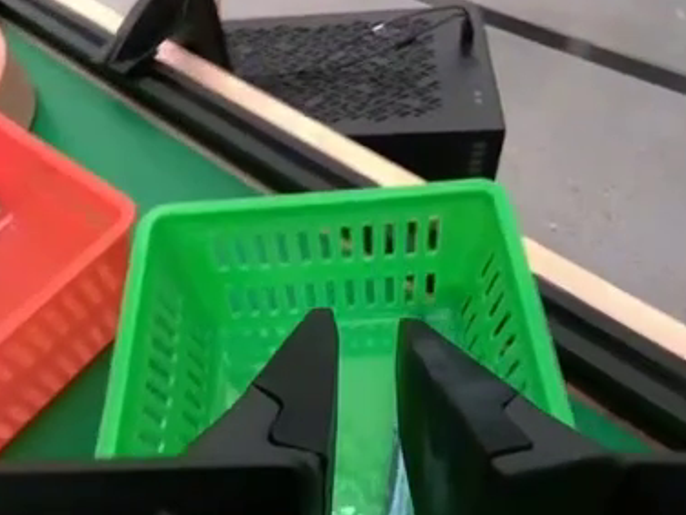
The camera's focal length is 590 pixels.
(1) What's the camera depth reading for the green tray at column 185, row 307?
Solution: 7.6 inches
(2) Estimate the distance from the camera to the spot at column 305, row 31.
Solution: 30.2 inches
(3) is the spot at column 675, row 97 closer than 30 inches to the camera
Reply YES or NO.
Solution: NO
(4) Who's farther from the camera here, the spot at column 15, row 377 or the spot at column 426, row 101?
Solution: the spot at column 426, row 101
